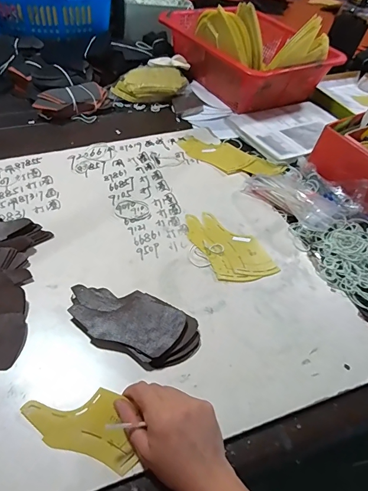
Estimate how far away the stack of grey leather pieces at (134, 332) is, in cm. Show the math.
Opposite edges: (71, 288), (198, 347)
Physical span ≈ 18.7 cm
Apparent span = √((198 − 71)² + (347 − 288)²) = 140 px
Focal length ≈ 350 px
Distance = focal length × physical span ÷ apparent span = 350 × 18.7 ÷ 140 = 46.8 cm
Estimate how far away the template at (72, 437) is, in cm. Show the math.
Opposite edges: (21, 408), (138, 461)
Physical span ≈ 14.6 cm
Apparent span = √((138 − 21)² + (461 − 408)²) = 128 px
Distance = focal length × physical span ÷ apparent span = 350 × 14.6 ÷ 128 = 39.9 cm
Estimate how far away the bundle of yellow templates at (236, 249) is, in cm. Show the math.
Opposite edges: (186, 216), (279, 270)
Physical span ≈ 17.5 cm
Apparent span = √((279 − 186)² + (270 − 216)²) = 108 px
Distance = focal length × physical span ÷ apparent span = 350 × 17.5 ÷ 108 = 56.7 cm
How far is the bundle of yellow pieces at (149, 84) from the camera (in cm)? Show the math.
Opposite edges: (113, 85), (187, 85)
Physical span ≈ 18.2 cm
Apparent span = 187 − 113 = 74 px
Distance = focal length × physical span ÷ apparent span = 350 × 18.2 ÷ 74 = 86.1 cm
